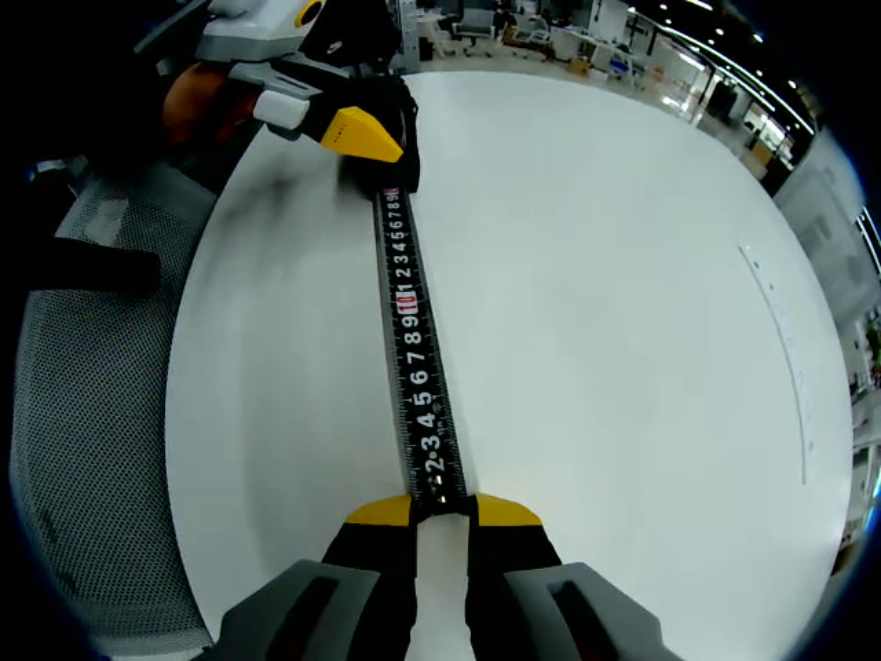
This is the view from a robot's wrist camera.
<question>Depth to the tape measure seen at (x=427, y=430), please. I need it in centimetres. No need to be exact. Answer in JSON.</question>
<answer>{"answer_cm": 12}</answer>
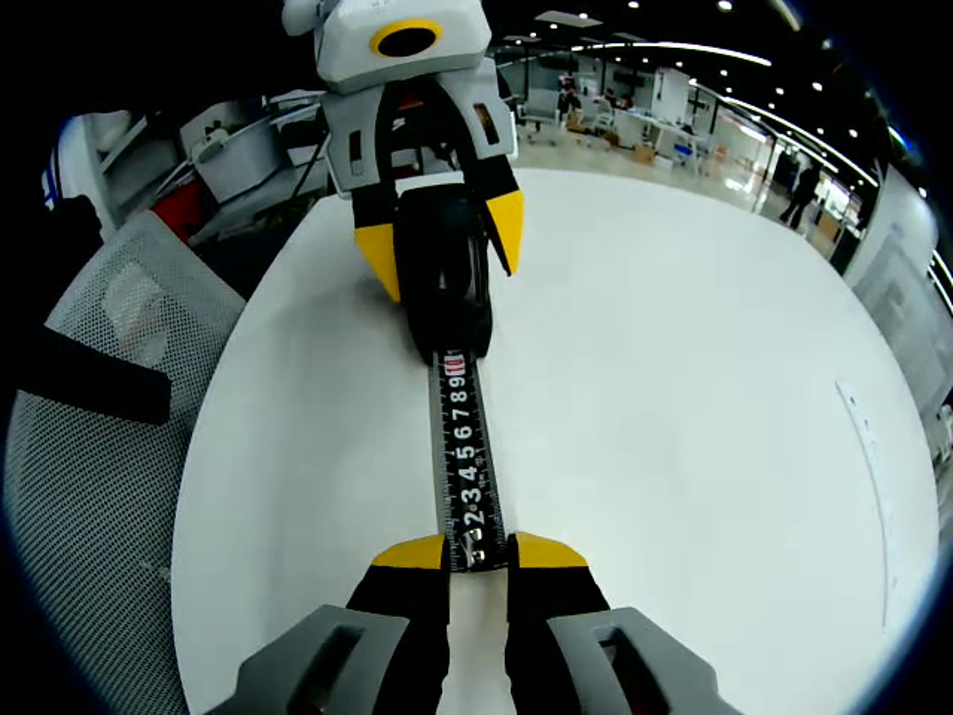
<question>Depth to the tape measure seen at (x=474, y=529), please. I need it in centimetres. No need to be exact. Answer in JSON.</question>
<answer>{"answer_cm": 12}</answer>
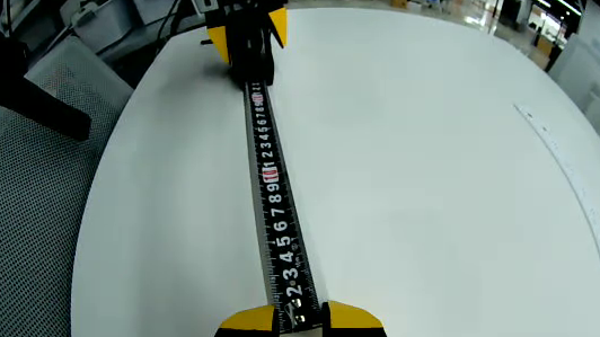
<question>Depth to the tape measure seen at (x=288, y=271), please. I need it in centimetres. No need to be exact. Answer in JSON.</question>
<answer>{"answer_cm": 13}</answer>
